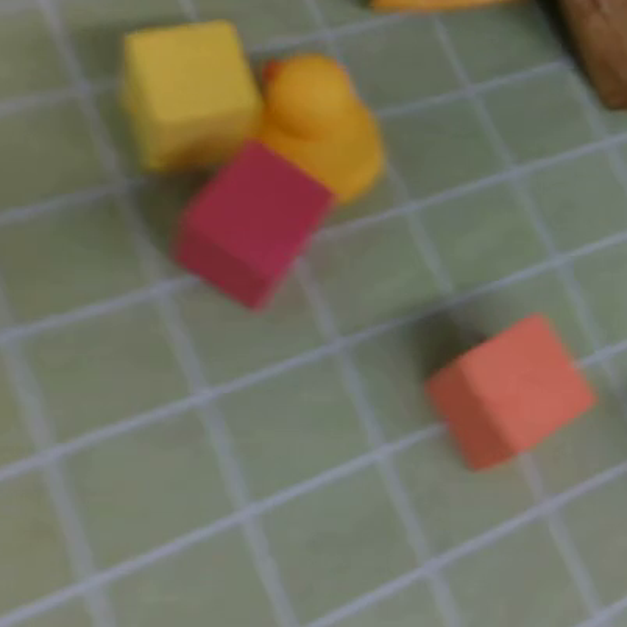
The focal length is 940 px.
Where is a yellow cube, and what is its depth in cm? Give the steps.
Location: (192, 103)
Endpoints: (182, 25), (200, 167)
Size in pixels = sqrt((200 - 182)^2 + (167 - 25)^2) = 143 px
Physical size: about 4.8 cm
Depth = focal length * physical size / size in pixels = 940 * 4.8 / 143 = 31.6 cm
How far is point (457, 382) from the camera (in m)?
0.310
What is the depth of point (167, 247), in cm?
32.5
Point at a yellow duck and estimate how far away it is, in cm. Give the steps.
Location: (317, 123)
Endpoints: (263, 72), (383, 170)
Size in pixels = sqrt((383 - 263)^2 + (170 - 72)^2) = 155 px
Physical size: about 5.6 cm
Depth = focal length * physical size / size in pixels = 940 * 5.6 / 155 = 34.0 cm
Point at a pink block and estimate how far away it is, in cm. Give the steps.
Location: (248, 225)
Endpoints: (208, 281), (290, 164)
Size in pixels = sqrt((290 - 208)^2 + (281 - 164)^2) = 143 px
Physical size: about 4.9 cm
Depth = focal length * physical size / size in pixels = 940 * 4.9 / 143 = 32.2 cm
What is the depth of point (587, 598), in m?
0.328
